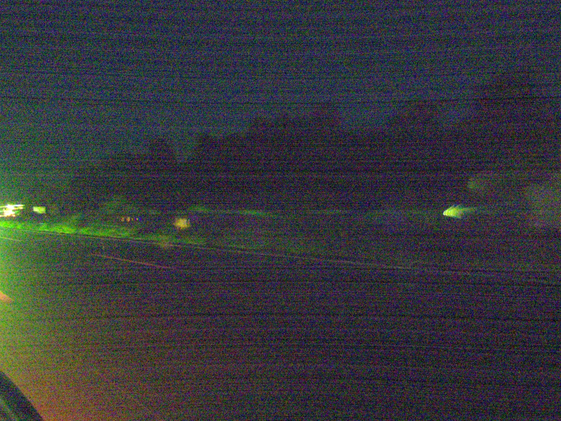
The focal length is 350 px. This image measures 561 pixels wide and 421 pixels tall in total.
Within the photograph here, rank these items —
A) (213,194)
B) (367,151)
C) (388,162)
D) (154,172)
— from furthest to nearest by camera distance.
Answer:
(154,172) > (213,194) > (367,151) > (388,162)

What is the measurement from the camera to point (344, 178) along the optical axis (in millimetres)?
41839

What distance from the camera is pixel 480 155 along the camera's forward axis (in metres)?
30.1

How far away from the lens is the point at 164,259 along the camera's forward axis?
11.8m

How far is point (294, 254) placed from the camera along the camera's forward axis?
40.6ft

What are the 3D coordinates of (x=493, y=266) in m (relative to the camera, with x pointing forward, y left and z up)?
(9.07, -5.53, -1.42)

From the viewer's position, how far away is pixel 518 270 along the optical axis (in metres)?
8.67

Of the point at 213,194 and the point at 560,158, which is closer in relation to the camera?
the point at 560,158

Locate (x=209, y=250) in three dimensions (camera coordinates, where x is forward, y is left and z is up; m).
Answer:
(14.55, 2.94, -1.61)

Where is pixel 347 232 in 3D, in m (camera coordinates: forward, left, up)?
(12.90, -2.49, -0.78)

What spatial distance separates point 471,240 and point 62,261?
1312 cm

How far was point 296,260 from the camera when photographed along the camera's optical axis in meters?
10.9

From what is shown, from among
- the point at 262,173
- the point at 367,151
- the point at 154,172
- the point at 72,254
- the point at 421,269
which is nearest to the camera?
the point at 421,269

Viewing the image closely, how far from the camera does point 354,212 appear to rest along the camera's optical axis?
129 feet

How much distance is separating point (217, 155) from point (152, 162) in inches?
813

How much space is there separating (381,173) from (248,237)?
24248 mm

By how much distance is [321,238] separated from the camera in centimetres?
1343

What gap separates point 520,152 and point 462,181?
16.0ft

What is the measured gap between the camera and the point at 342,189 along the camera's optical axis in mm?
40973

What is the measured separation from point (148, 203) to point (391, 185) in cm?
5190

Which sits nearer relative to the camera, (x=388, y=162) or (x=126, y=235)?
(x=126, y=235)

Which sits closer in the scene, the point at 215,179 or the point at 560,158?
the point at 560,158

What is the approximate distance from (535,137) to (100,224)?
35839 mm
